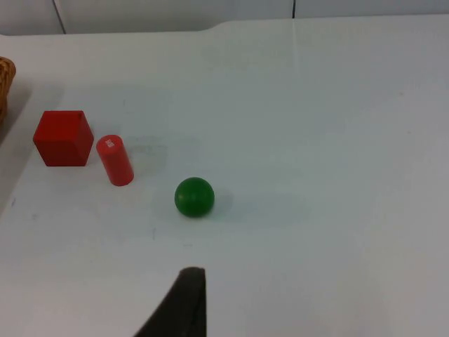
### Could a parallel gripper set to 90mm close around the green ball @ column 194, row 197? Return JSON.
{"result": true}

### Report the point-to-point distance between the cube @ column 64, row 137 and the green ball @ column 194, row 197. Use mm. Return JSON.
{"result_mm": 171}

